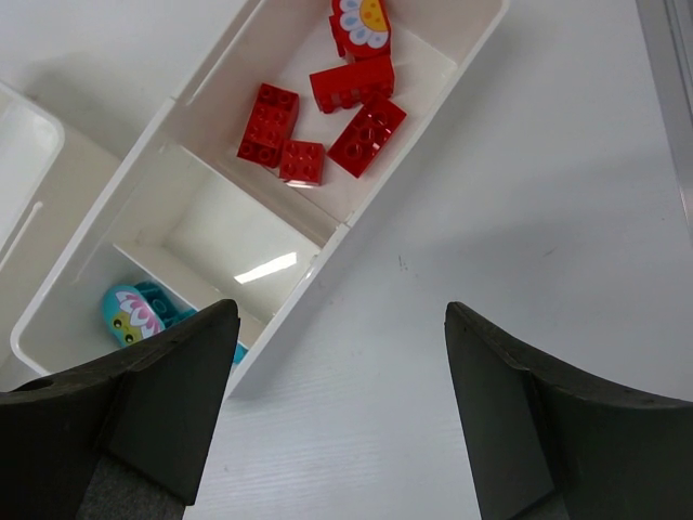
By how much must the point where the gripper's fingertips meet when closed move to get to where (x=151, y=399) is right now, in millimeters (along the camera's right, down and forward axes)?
(-37, 11, -60)

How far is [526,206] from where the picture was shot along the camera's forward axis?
34.7cm

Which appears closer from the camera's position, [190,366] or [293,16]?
[190,366]

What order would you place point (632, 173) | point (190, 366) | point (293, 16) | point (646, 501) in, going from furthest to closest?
1. point (632, 173)
2. point (293, 16)
3. point (190, 366)
4. point (646, 501)

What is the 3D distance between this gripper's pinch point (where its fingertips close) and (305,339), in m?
0.218

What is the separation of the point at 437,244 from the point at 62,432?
0.312 meters

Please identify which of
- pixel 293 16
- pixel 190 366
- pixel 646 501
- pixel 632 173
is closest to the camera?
pixel 646 501

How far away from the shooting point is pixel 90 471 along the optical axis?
0.069 metres

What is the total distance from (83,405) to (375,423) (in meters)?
0.316

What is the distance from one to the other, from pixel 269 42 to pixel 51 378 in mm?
294

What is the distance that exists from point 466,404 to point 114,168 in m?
0.344

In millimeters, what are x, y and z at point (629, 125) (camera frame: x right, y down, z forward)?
(223, -107, 342)

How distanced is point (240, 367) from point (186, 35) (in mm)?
285

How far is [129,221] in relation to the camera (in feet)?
0.991

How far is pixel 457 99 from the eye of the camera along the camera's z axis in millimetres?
350

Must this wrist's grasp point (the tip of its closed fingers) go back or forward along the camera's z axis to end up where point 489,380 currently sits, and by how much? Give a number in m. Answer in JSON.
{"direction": "back", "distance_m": 0.049}

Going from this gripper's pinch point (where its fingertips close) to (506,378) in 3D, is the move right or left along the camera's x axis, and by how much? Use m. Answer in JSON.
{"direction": "right", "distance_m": 0.037}

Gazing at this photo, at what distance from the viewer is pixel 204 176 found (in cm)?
35.0

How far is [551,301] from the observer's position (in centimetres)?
34.7

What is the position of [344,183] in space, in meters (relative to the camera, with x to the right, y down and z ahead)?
(-0.009, -0.060, 0.351)

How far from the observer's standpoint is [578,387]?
2.96 inches

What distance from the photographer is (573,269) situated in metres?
0.346

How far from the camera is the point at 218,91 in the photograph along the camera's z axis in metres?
0.297

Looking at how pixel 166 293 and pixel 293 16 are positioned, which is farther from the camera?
pixel 166 293

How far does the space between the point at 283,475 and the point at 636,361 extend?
0.308m

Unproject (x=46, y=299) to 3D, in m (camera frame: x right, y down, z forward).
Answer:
(-0.204, 0.028, 0.276)
